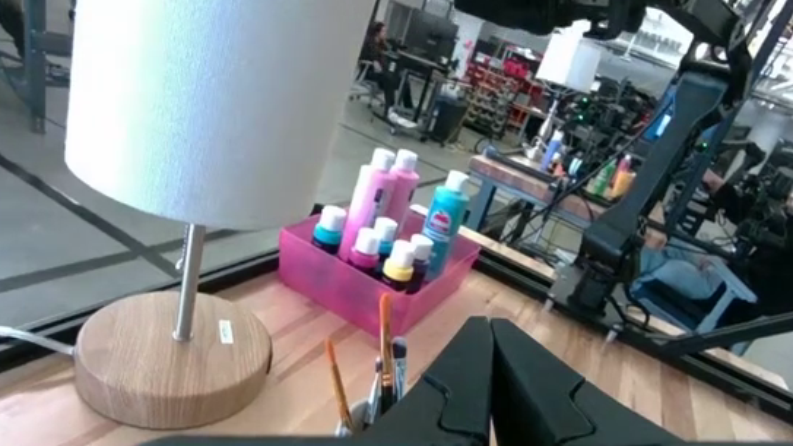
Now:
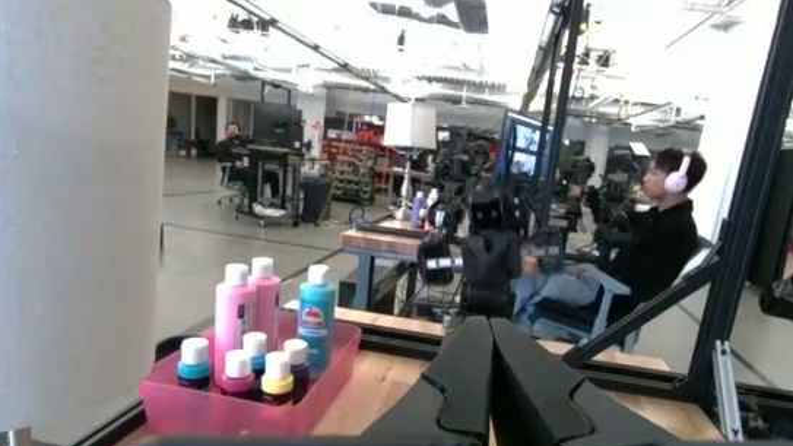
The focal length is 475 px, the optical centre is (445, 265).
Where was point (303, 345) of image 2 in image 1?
[428, 243]
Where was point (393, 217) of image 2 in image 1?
[524, 154]
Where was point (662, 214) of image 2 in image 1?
out of view
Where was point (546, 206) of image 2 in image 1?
[692, 185]
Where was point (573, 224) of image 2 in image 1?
[712, 212]
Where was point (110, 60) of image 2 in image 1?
out of view
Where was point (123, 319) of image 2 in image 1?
[304, 155]
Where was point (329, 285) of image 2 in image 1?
[462, 195]
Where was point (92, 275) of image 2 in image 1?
[293, 102]
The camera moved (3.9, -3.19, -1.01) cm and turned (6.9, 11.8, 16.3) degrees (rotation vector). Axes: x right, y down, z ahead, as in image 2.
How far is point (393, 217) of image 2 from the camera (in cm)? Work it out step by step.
Match in image 1: (524, 154)
Lens distortion: small
Without the rotation = (524, 154) rotated by (-6.9, -11.8, -16.3) degrees = (401, 210)
Parallax in x = 401 - 393 = 8 px, too small to triangulate
Estimated depth ≈ 230.8 cm
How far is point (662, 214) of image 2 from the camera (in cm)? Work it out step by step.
Match in image 1: out of view, so can't triangulate
Estimated depth ≈ 198.9 cm
